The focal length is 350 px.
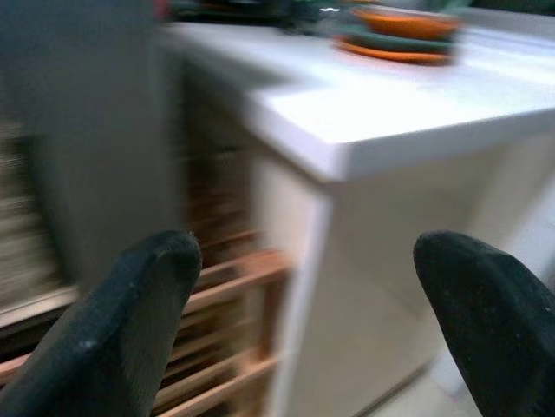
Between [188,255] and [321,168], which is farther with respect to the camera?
[321,168]

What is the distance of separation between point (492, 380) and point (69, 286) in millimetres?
263

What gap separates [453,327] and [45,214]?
23.0 cm

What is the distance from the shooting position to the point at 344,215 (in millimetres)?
317

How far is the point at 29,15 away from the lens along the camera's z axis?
162 millimetres

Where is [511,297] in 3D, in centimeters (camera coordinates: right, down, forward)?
(4.2, 1.5, 6.5)

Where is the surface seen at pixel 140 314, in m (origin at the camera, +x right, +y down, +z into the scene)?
(-0.027, 0.019, 0.066)

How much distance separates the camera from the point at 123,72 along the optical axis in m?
0.200

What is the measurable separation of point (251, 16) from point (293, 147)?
73.0cm

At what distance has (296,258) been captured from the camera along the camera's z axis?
13.48 inches

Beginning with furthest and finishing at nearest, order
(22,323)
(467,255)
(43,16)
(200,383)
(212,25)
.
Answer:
1. (212,25)
2. (200,383)
3. (22,323)
4. (43,16)
5. (467,255)

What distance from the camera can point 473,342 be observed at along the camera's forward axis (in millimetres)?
76

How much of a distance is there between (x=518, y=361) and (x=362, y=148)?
0.683 ft

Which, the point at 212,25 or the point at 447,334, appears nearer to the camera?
the point at 447,334

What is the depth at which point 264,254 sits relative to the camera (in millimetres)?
377

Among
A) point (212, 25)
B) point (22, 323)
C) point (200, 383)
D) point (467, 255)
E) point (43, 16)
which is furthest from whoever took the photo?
point (212, 25)

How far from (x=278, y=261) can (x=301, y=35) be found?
0.596m

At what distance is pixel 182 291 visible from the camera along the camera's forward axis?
3.56 inches

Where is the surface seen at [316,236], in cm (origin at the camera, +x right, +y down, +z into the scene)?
(3.0, 2.2, 31.6)

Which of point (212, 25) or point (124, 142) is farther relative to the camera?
point (212, 25)

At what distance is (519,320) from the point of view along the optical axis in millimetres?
62

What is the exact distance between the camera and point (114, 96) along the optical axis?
203 millimetres

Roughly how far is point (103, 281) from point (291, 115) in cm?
24.3
